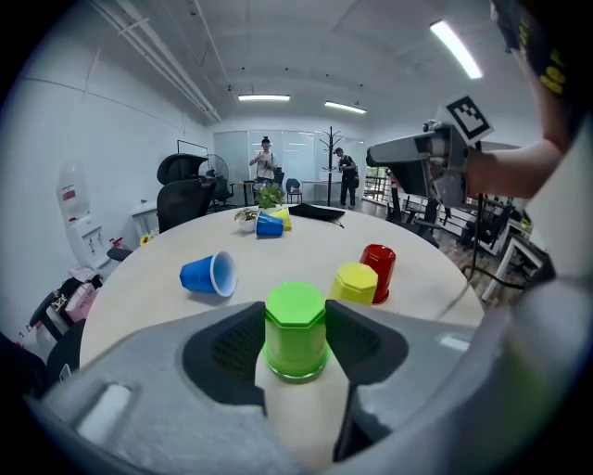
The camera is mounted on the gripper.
Input: Does the photo show a green cup?
Output: yes
Input: Can the camera see the blue cup right now?
Output: yes
Input: Locate a yellow cup and estimate the distance from the camera (millimetres).
Output: (x=354, y=283), 133 millimeters
